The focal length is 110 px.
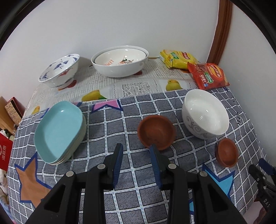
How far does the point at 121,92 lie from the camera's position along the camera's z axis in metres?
0.287

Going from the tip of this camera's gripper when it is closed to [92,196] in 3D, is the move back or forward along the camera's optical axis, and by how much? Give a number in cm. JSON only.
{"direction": "back", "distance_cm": 8.3}

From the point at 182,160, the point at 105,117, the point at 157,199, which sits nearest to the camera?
the point at 157,199

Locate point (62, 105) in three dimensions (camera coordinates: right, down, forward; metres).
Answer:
(-0.192, -0.037, 0.226)

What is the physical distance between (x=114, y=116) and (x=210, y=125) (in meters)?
0.236

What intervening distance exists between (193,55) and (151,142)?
557 mm

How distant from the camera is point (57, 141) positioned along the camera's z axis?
0.638ft

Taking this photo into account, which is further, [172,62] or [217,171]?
[172,62]

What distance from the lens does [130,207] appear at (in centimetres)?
13.8

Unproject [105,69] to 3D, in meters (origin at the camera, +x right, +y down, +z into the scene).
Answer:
(-0.088, -0.145, 0.266)

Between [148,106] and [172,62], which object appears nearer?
[148,106]

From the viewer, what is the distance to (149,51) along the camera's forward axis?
410 millimetres

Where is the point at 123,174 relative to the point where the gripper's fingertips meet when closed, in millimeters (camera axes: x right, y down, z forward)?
(-22, 61, 39)

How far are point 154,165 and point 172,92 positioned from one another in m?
0.249

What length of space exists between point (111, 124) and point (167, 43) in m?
0.446

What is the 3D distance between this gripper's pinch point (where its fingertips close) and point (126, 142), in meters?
0.079

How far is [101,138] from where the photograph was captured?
0.692ft

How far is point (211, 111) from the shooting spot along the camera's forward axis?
0.219 meters

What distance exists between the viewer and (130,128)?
0.739 feet

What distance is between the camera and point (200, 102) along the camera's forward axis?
22.9 cm

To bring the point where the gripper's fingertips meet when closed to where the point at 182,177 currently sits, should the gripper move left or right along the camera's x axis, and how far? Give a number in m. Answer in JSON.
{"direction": "right", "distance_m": 0.033}

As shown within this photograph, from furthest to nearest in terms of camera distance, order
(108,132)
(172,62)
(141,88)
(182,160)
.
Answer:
1. (172,62)
2. (141,88)
3. (108,132)
4. (182,160)

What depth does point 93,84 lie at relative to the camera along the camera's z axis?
0.316 m

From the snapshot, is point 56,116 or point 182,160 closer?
point 182,160

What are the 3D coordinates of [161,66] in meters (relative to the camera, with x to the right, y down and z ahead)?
(0.099, -0.212, 0.378)

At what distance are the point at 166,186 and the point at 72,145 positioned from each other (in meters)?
0.175

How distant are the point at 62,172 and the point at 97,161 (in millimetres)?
86
